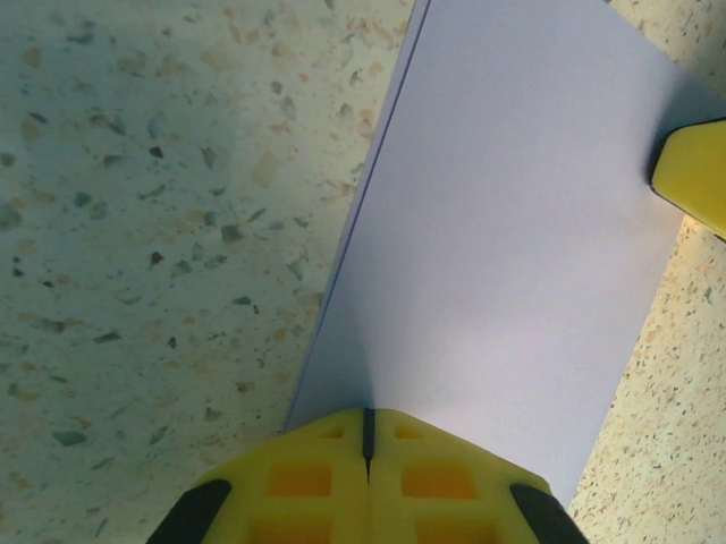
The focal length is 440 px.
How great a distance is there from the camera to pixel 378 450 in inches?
2.82

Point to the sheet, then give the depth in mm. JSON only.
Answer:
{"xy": [511, 227], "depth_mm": 95}

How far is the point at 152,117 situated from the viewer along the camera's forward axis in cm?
6.1

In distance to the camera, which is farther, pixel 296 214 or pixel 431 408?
pixel 431 408

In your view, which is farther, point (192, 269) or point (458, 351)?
point (458, 351)

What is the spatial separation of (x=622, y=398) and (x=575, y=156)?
8.3 centimetres

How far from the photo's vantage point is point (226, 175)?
67mm

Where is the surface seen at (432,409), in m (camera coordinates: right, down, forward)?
(0.016, 0.032, 0.101)

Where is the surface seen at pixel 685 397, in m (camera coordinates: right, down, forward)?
(0.115, 0.045, 0.155)

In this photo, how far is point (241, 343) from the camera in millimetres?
76

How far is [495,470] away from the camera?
0.07 meters

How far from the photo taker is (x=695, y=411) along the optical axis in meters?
0.16

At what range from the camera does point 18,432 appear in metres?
0.07

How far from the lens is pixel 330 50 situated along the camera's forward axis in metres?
0.07

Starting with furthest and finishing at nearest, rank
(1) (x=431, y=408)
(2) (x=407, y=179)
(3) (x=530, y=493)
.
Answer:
(1) (x=431, y=408) → (2) (x=407, y=179) → (3) (x=530, y=493)

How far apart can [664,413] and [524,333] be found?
0.280 feet

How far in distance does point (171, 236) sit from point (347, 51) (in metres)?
0.04
